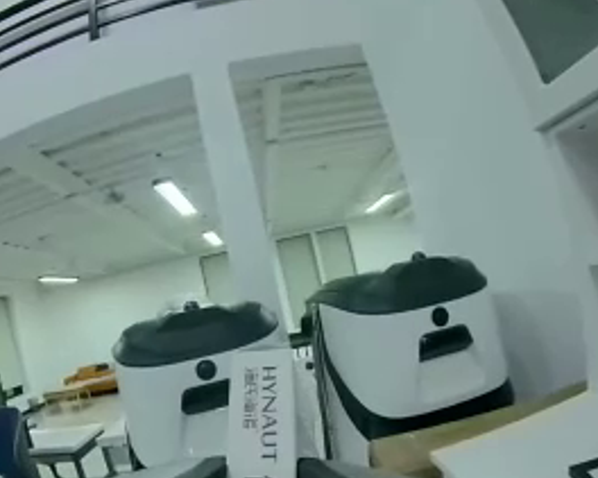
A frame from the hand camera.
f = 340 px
### Camera-to-spot at pixel (429, 32) range?
a. 6.5 feet
b. 4.0 feet
b

### Camera-to-spot at pixel (26, 32) range?
a. 6.2 feet
b. 3.1 feet
c. 1.5 feet
a

### Camera-to-spot at pixel (66, 476) range?
a. 1.4 feet
b. 4.9 feet
c. 0.8 feet
d. 2.6 feet
b

### Camera-to-spot at pixel (116, 161) range?
a. 4.7 feet
b. 9.3 feet
b

### Camera-to-spot at pixel (204, 311) range?
a. 1.6 feet
b. 5.0 feet
c. 2.8 feet
c

### Camera-to-spot at pixel (62, 105) range?
a. 3.5 feet
b. 5.4 feet
c. 2.3 feet
d. 1.5 feet
b

### How much distance lies between the spot at pixel (429, 32) and the spot at pixel (204, 311), point to point?
a. 4.2 feet
b. 19.7 feet
c. 7.0 feet
d. 11.8 feet
a

### distance camera the spot at pixel (349, 225)
a. 37.5 feet
b. 19.4 feet
c. 10.0 feet
b

